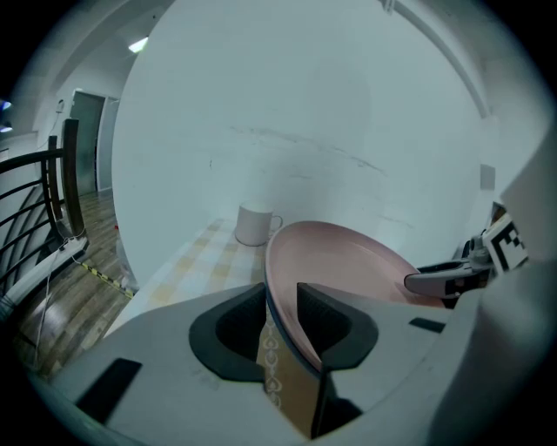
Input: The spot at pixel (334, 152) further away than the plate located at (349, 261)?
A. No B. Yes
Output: B
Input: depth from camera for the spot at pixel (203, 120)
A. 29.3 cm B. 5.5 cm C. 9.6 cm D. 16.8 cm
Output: A
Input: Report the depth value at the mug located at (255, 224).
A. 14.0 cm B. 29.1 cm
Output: B
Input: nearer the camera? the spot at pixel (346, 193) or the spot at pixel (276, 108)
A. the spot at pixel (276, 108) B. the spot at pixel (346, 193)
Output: A
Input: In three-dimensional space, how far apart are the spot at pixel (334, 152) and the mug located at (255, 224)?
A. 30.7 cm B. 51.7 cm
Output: A
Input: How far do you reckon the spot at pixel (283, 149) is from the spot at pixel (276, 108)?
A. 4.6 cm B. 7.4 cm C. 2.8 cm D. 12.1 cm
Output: D
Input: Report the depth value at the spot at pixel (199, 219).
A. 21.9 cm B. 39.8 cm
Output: B
